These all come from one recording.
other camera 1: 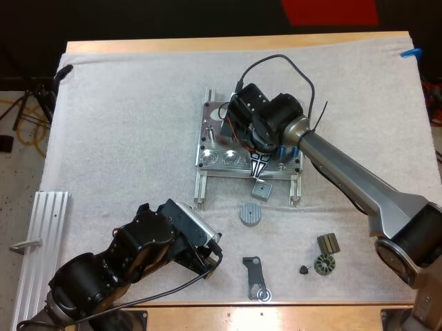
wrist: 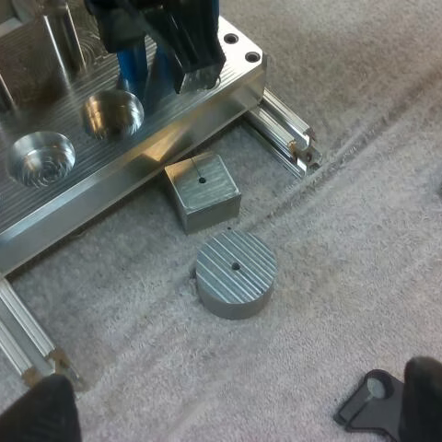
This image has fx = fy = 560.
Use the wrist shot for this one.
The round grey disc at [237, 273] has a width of 2.0 inches.
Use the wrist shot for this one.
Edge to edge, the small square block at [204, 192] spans 1.7 inches.
